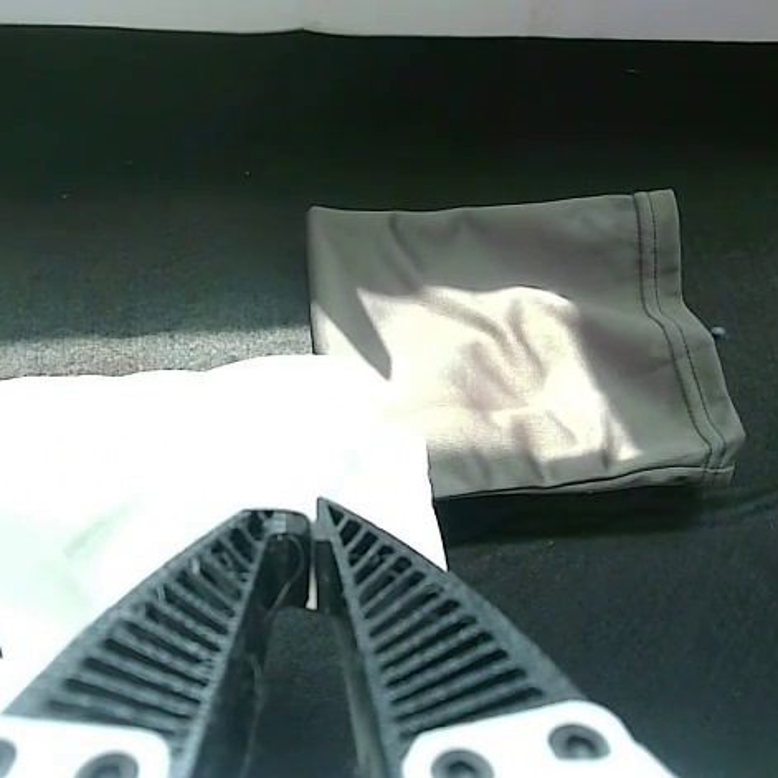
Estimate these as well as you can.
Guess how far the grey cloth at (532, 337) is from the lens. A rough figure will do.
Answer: Approx. 337 mm
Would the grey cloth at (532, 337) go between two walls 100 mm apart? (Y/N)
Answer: N
